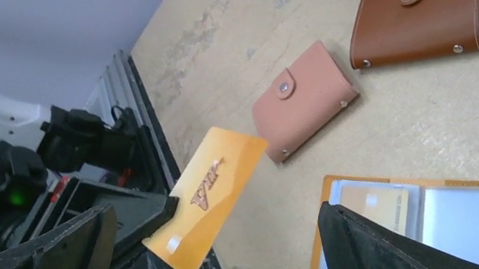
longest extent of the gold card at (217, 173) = 0.09 m
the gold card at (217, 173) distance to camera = 0.23 m
